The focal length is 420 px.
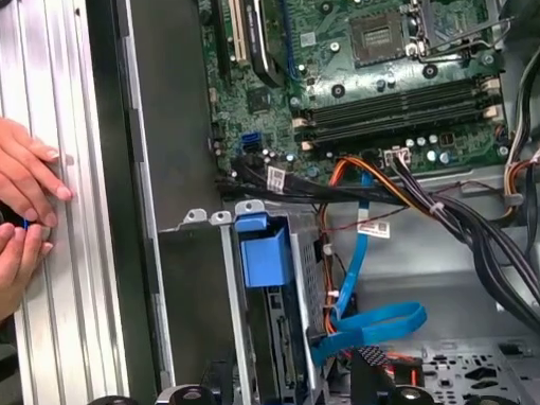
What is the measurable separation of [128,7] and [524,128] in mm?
293

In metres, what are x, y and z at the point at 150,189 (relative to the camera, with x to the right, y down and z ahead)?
(-0.070, -0.008, 0.245)

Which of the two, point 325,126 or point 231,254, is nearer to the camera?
point 231,254

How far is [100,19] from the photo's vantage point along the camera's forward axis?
24.8 cm

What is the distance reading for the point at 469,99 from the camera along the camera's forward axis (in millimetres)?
326

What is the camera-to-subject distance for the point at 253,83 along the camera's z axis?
1.271ft

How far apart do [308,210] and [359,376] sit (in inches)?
7.65

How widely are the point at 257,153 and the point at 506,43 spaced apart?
0.730 feet

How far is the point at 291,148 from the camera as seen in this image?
37.6 cm

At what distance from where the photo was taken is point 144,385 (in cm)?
23.7

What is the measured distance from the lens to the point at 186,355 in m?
0.289

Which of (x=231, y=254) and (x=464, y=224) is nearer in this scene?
(x=231, y=254)

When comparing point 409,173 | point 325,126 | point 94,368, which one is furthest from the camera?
point 94,368

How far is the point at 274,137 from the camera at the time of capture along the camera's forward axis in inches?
14.97

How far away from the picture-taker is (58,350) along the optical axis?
1.570 feet

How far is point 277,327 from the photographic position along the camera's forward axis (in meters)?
0.237

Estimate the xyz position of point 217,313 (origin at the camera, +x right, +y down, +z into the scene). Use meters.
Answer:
(-0.044, 0.094, 0.356)

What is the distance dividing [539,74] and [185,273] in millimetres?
311

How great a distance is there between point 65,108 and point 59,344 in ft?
0.882

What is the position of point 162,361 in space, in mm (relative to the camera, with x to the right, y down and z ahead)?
(-62, 92, 241)

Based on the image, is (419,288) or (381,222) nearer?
(381,222)

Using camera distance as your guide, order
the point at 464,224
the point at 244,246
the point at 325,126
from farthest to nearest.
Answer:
the point at 325,126 → the point at 464,224 → the point at 244,246

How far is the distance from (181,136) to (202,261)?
0.104 metres
